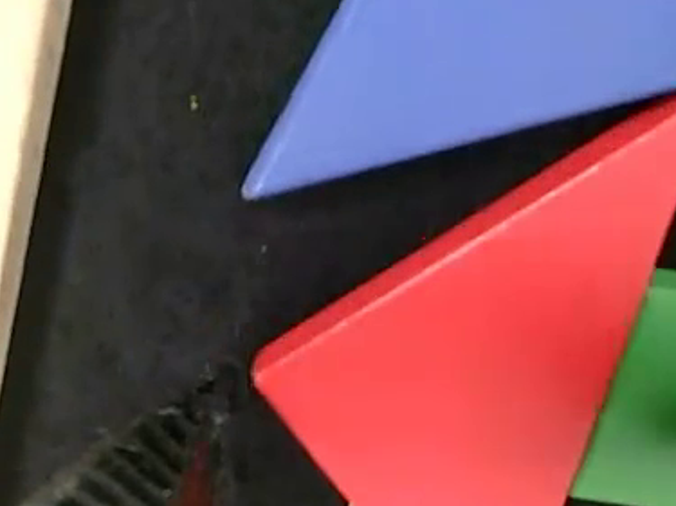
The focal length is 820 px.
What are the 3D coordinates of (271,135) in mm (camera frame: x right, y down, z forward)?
(-9, -16, 109)

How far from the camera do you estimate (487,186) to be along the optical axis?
115 millimetres

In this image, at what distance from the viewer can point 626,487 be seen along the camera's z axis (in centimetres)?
12.5

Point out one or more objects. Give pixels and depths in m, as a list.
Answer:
- violet-blue triangle (507, 17): 0.101 m
- red triangle (489, 404): 0.120 m

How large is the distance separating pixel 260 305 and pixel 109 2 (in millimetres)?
46

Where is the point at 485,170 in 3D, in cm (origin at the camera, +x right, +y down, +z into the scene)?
(2.0, -1.1, 11.4)

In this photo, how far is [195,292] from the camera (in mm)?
120

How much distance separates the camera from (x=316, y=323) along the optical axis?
11.9 cm

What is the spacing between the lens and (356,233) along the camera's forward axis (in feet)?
0.383

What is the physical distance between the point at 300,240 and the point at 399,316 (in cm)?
1.8

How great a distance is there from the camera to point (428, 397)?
0.391ft

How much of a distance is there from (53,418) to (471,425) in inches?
2.57

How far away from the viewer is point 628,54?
10.4 cm

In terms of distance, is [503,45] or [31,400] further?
[31,400]

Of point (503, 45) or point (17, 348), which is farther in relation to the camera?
point (17, 348)

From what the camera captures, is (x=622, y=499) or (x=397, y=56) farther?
(x=622, y=499)

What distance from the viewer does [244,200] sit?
0.115 metres

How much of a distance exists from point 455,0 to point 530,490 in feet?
0.238
